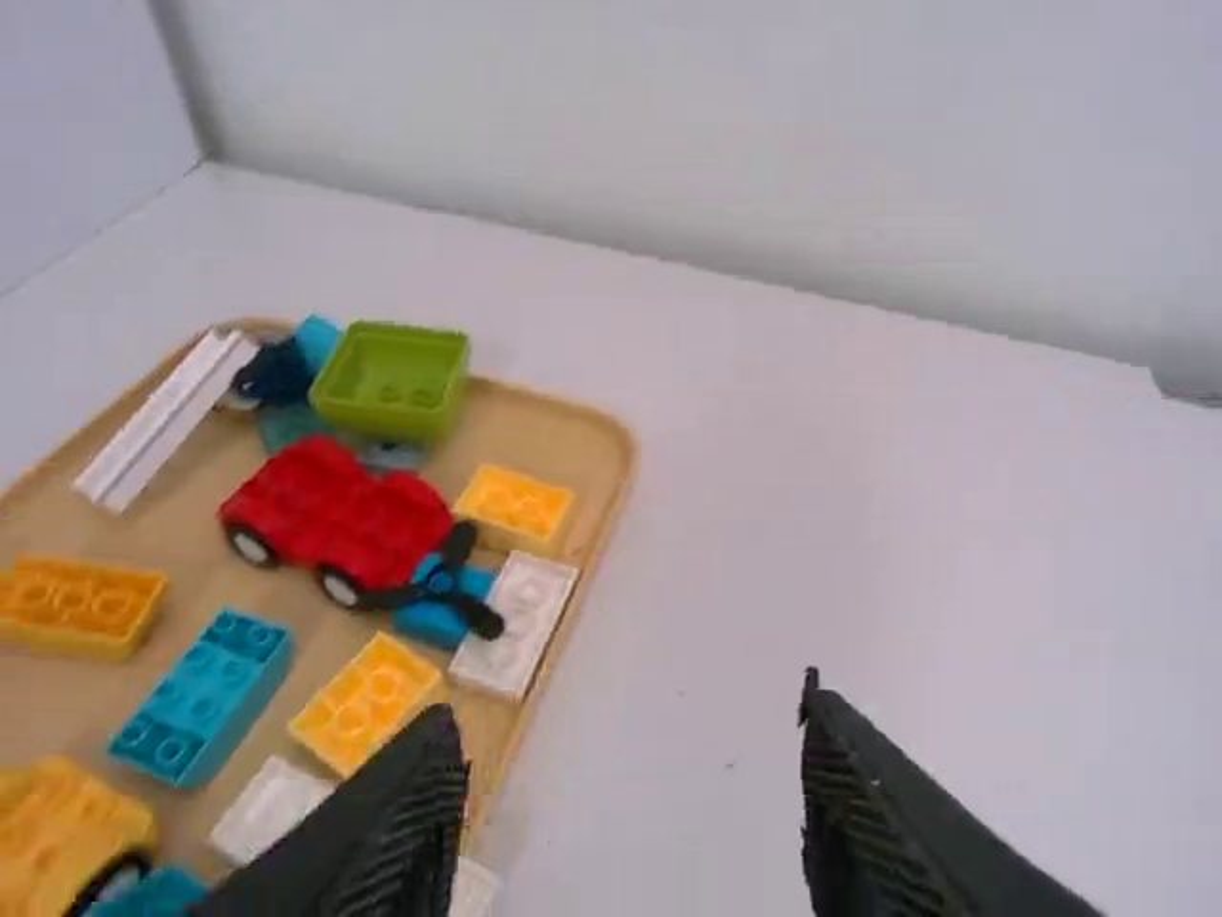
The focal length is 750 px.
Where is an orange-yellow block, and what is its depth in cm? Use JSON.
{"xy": [83, 604], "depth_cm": 29.5}
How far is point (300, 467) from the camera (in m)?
0.343
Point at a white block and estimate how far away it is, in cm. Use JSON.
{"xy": [512, 623], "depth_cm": 31.3}
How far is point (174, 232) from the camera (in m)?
0.521
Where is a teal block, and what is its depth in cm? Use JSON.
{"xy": [203, 698], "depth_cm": 27.1}
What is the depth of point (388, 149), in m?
0.569
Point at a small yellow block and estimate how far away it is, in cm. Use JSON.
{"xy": [512, 505], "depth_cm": 34.3}
